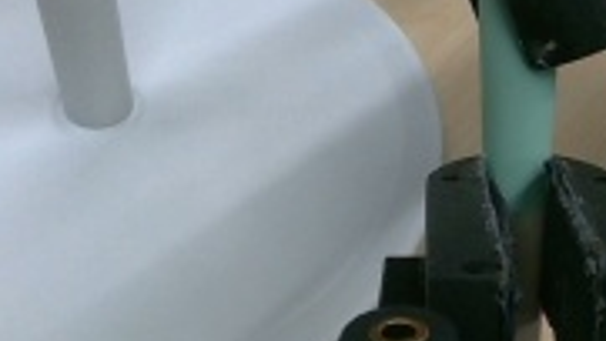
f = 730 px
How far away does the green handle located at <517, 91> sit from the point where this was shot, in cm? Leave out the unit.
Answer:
8.9
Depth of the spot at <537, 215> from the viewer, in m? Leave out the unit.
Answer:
0.099
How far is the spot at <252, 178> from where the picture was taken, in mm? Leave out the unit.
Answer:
221
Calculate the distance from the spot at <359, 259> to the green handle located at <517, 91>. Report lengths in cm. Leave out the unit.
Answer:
12.0
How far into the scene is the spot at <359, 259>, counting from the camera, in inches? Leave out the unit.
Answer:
8.0
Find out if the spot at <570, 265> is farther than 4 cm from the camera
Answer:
Yes
